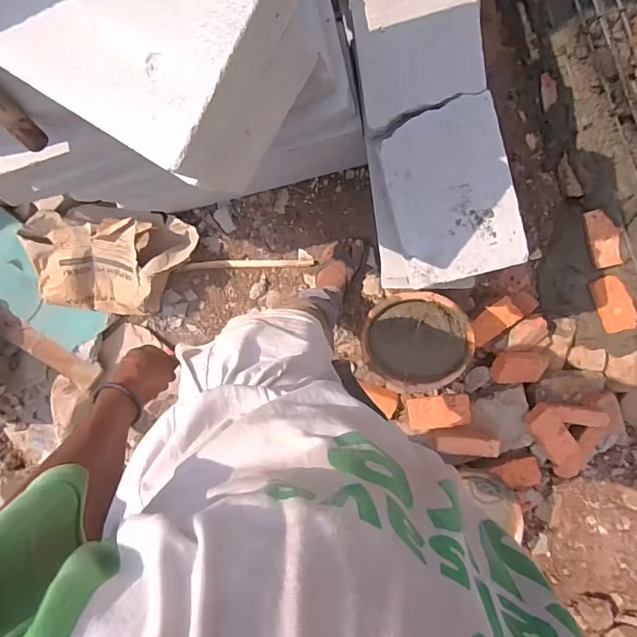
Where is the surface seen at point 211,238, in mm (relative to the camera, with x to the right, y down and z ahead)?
(-303, -228, 1263)

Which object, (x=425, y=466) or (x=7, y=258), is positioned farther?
(x=7, y=258)

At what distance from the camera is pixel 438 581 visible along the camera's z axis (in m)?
0.192

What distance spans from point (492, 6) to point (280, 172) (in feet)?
2.334

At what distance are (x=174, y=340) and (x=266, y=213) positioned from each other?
455 millimetres

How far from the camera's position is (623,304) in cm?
121.1

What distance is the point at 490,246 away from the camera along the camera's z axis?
76.0cm

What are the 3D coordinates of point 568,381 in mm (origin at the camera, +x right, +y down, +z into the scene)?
(684, 172, 1278)

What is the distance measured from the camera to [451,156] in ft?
2.449

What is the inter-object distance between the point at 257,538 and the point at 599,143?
51.87 inches

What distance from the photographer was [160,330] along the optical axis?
1298 mm

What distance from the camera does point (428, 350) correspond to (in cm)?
106.1

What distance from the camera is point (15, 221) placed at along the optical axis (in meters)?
1.241

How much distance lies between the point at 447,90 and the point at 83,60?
1.817ft

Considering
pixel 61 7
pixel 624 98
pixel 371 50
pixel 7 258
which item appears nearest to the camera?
pixel 61 7

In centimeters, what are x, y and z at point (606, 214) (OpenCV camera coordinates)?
(73.1, -26.6, 117.6)

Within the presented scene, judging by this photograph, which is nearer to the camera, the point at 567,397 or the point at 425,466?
the point at 425,466

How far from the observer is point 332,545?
17.0cm

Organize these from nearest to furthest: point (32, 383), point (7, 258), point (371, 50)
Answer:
point (371, 50)
point (7, 258)
point (32, 383)

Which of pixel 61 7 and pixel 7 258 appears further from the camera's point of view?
pixel 7 258

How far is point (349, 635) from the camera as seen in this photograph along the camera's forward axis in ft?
0.467

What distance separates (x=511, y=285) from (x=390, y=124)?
2.366 feet

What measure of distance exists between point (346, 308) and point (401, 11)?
0.706m
